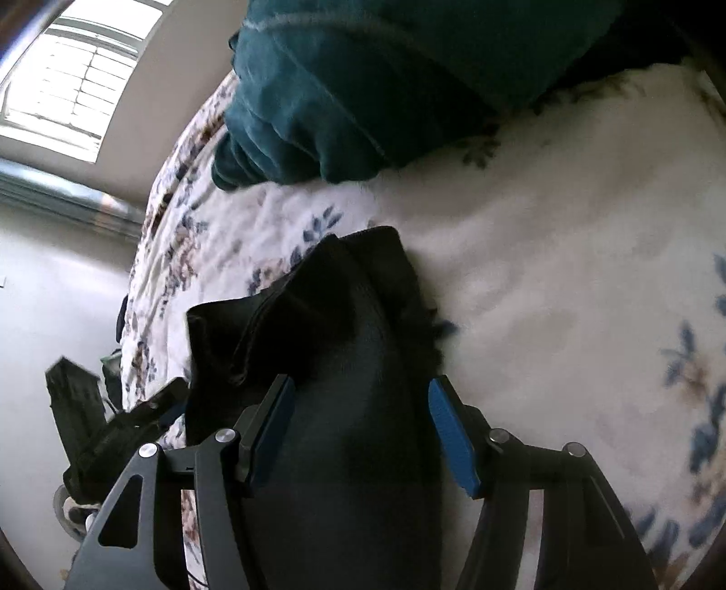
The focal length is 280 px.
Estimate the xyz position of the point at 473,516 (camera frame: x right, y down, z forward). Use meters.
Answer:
(0.064, 0.119, 0.118)

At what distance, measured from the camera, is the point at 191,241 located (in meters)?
0.429

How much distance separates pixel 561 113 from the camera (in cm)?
12.6

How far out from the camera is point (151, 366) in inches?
18.23

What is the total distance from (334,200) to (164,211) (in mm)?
750

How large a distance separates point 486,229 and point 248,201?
0.296 meters

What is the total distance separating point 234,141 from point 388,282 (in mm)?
329

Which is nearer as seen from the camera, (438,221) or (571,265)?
(571,265)

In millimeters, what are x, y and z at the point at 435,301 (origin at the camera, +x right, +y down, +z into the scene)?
(45, -4, 165)

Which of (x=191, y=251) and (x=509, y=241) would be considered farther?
(x=191, y=251)

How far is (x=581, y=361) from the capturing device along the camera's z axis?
0.109 meters

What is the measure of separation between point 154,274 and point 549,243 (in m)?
0.764

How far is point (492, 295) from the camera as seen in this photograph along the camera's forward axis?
14.5 centimetres

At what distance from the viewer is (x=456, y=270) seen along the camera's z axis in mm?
160

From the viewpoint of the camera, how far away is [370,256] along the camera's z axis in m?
0.170

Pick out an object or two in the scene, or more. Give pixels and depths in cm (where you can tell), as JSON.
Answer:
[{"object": "teal garment", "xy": [363, 91]}, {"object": "black garment", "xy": [345, 345], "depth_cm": 16.2}]

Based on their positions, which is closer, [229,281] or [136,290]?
[229,281]

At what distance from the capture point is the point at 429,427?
5.50 inches
